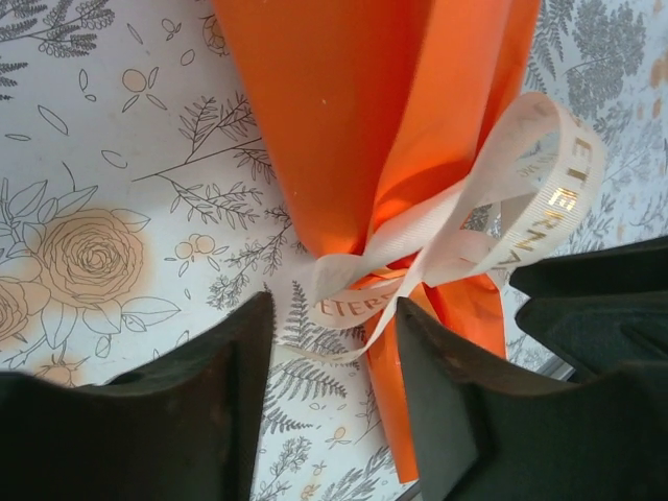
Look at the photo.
**Give an estimate of the distance between the point at x=593, y=69 and the ribbon at x=350, y=305. Give it in cm.**
about 34.9 centimeters

**How far is the ribbon at x=350, y=305 from me, looking through this camera? Give it in cm.**
about 19.9 centimeters

**How far into the scene is the point at x=289, y=246, counting from the camera? Give it in cm.**
about 22.7 centimeters

**Please report the distance between the lens and the point at x=588, y=338. Give it in cm.**
about 15.1 centimeters

**I'd like to know which is nearer the camera: the point at x=302, y=362 or the point at x=571, y=292.**
the point at x=571, y=292

